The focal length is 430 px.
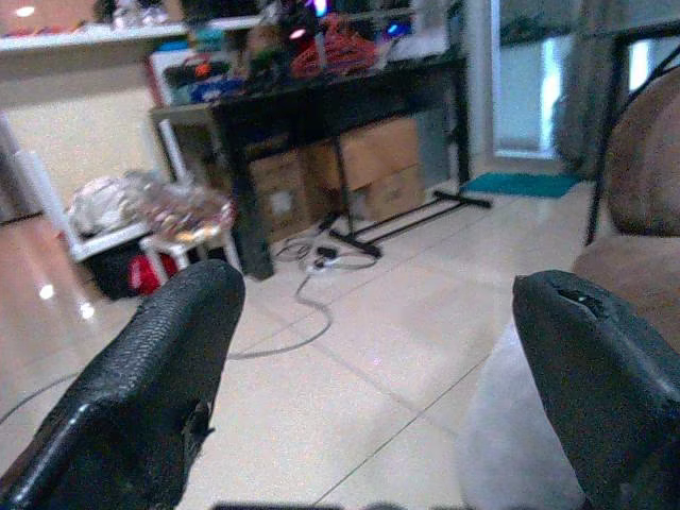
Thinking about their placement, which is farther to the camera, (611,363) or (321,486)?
(321,486)

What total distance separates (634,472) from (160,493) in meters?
0.07

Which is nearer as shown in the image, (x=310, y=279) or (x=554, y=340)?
(x=554, y=340)

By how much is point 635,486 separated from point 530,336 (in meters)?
0.04

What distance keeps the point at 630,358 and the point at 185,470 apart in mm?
75

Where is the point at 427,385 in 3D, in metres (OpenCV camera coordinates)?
(0.201, 0.322, 1.067)

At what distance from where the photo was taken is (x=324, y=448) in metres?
0.94

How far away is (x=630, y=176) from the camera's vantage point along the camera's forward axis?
0.77m

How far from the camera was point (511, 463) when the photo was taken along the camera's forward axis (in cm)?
62.5

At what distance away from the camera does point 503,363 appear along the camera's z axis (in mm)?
663

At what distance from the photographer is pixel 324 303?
1498 millimetres

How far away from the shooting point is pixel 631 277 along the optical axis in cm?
65.2

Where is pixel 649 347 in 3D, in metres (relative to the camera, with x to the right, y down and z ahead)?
(0.046, 0.014, 0.066)

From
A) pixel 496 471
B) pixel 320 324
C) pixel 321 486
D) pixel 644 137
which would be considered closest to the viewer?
pixel 496 471

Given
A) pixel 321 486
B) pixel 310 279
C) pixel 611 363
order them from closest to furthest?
pixel 611 363
pixel 321 486
pixel 310 279

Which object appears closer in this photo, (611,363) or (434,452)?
(611,363)

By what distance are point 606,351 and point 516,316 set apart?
0.04 metres

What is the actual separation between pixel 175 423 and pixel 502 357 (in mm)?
674

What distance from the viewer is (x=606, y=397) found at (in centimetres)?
7.0

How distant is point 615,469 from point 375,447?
3.092 ft

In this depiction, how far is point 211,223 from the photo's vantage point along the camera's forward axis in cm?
156.9

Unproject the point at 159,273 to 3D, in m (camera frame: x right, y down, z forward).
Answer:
(-0.742, 0.075, 1.711)

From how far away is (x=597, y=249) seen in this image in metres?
0.78
